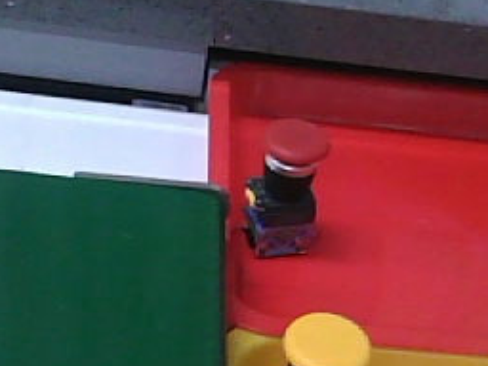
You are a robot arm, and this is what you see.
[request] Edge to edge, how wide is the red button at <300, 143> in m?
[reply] ~0.034 m.
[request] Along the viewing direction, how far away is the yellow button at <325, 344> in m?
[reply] ~0.398 m.
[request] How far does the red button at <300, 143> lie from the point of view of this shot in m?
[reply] ~0.502 m.
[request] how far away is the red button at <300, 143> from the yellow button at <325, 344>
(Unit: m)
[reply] ~0.144 m.
